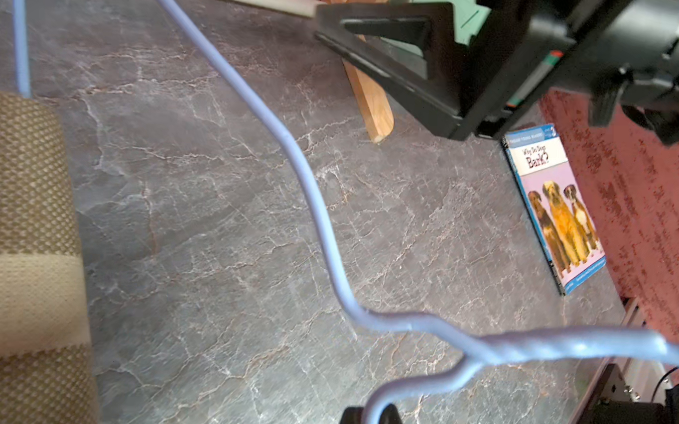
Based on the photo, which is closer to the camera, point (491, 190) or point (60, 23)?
point (60, 23)

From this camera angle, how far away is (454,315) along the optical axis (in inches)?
11.93

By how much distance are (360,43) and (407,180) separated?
188 mm

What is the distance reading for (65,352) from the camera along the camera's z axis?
0.121m

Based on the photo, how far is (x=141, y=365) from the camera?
17.4cm

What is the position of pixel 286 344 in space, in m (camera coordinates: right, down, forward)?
(-0.032, 0.080, 0.214)

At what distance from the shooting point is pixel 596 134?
0.576 m

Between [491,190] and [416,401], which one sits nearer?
[416,401]

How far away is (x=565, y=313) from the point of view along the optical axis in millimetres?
415

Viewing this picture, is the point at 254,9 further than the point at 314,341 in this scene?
Yes

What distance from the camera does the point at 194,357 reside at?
0.186 meters

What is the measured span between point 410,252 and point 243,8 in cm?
23.5

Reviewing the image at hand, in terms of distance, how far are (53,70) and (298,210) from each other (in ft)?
0.496

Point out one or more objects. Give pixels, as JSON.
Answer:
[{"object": "pale blue wire hanger", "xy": [569, 344]}]

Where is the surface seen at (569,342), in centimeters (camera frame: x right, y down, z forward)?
(5.0, 2.6, 6.7)

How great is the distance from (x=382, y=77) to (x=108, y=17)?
0.184 m

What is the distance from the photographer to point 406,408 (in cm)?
24.2

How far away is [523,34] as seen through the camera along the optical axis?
0.114 meters
